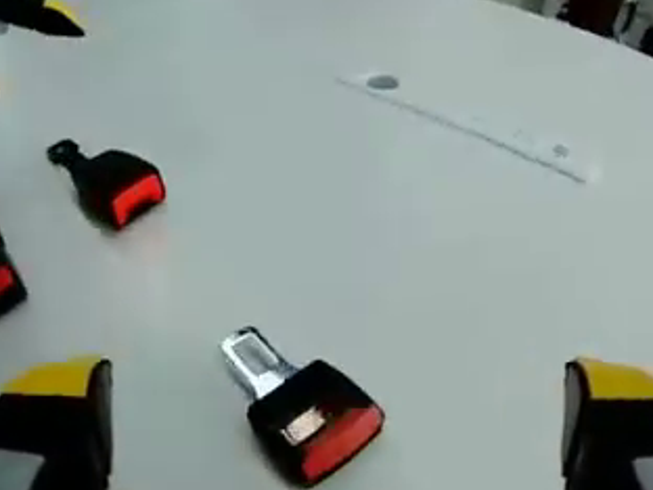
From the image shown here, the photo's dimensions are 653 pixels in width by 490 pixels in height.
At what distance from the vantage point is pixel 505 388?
0.223m

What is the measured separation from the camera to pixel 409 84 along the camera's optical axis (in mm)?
485

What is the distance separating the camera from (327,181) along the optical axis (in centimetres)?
35.0

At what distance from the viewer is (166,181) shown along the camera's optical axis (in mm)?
342

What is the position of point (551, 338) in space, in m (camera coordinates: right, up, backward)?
(0.138, -0.062, -0.246)

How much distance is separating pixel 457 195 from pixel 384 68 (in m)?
0.255

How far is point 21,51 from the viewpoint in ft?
1.922

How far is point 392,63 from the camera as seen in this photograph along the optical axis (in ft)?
1.747

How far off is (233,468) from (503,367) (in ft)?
0.503

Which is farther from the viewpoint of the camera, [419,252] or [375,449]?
[419,252]

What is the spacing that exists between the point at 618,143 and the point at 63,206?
1.844ft

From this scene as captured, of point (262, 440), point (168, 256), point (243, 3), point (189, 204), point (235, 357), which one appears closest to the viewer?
point (262, 440)

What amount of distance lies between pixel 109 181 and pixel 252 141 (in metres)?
0.142

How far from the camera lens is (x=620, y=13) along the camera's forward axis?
1.987 metres

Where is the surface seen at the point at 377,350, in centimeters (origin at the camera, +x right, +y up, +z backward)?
(2.8, -6.0, -24.2)

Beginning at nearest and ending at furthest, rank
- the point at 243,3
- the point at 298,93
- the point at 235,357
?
the point at 235,357
the point at 298,93
the point at 243,3

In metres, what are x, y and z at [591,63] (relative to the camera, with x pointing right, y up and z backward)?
(0.454, 0.286, -0.606)

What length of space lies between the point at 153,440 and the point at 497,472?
0.554 feet

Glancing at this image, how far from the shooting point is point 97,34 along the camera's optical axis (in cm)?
62.3

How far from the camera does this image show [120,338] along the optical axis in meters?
0.236

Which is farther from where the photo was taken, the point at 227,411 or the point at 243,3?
the point at 243,3

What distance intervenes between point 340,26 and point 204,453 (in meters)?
0.639

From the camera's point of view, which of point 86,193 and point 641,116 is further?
point 641,116
